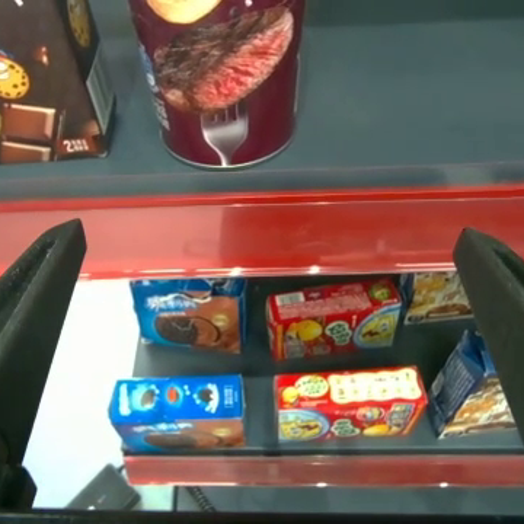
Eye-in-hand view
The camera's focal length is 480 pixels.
Query: With the camera turning leftward, would whatever is at the centre of the current view leave the shot earlier or later than the orange box at (342, 405)?
Result: later
Query: If the right half of the photo were blacked out, could you still see the orange box at (342, 405)?
Result: no
